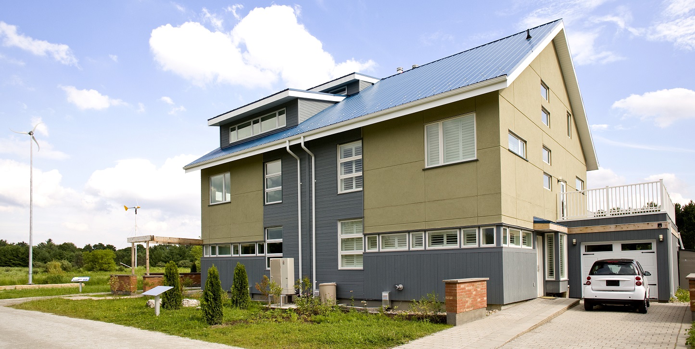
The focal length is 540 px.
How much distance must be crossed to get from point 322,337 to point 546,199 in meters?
10.4

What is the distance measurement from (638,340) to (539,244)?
7187mm

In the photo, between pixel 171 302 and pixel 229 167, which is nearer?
pixel 171 302

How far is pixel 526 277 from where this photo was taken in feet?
50.5

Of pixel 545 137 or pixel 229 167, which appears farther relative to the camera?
pixel 229 167

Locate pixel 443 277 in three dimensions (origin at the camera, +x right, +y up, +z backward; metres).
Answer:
(2.59, -2.76, -14.62)

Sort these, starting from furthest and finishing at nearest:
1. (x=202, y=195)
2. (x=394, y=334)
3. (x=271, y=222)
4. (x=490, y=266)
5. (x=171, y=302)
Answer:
(x=202, y=195) > (x=271, y=222) > (x=171, y=302) > (x=490, y=266) > (x=394, y=334)

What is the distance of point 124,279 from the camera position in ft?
76.1

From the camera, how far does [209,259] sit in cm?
2294

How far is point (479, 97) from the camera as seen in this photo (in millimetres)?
14641

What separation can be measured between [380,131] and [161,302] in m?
8.59

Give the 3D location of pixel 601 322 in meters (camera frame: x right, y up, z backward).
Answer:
(5.72, -3.33, -12.23)

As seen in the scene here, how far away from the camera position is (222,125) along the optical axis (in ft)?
79.2

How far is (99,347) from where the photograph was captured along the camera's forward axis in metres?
10.5

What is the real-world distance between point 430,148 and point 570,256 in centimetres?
704

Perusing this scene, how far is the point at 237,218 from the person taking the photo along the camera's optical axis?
21.7 metres

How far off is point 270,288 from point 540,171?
955 cm

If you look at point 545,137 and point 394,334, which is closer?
point 394,334

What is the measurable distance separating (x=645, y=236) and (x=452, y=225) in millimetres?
7171

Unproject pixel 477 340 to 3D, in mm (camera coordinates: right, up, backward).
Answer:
(2449, -3109, -10203)

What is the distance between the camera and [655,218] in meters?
17.1

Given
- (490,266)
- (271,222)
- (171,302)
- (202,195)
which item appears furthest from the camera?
(202,195)

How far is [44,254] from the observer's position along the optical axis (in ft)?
195
